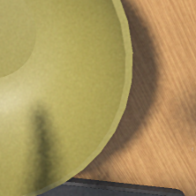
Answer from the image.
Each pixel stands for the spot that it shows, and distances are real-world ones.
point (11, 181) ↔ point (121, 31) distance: 0.11 metres
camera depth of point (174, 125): 0.24 metres
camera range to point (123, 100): 0.15 metres
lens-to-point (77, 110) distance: 0.19 metres
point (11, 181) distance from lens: 0.19 metres
